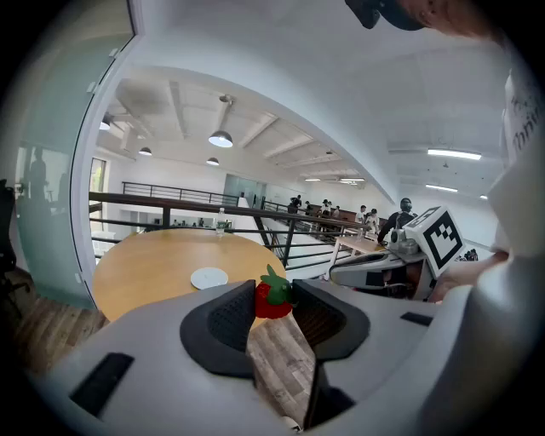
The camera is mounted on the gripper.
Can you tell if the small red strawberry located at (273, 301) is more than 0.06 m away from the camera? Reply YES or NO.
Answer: YES
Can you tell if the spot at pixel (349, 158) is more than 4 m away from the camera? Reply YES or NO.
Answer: NO
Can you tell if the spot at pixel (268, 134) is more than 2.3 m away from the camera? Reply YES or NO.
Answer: YES
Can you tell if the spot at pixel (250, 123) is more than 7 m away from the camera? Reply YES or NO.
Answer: NO
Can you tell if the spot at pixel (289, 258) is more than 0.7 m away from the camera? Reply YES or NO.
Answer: YES
